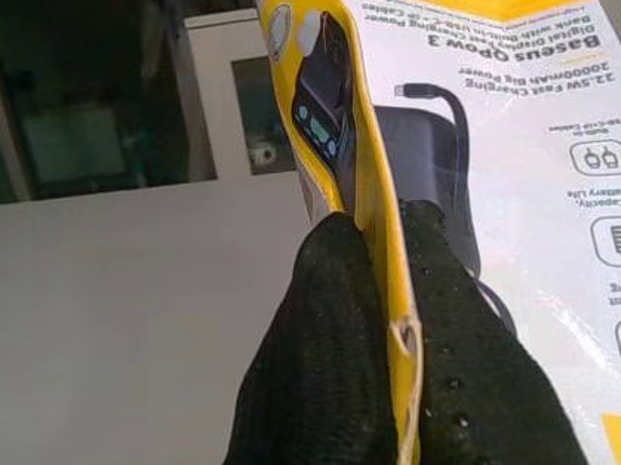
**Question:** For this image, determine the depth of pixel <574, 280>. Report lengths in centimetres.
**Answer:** roughly 12.0 cm

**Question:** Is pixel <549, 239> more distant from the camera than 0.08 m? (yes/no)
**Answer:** yes

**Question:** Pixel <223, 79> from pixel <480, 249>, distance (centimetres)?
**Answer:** roughly 94.6 cm

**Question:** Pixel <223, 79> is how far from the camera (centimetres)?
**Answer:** roughly 101.4 cm

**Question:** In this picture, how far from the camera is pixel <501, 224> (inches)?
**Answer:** roughly 5.1 in

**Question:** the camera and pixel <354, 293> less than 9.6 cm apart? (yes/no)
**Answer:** yes

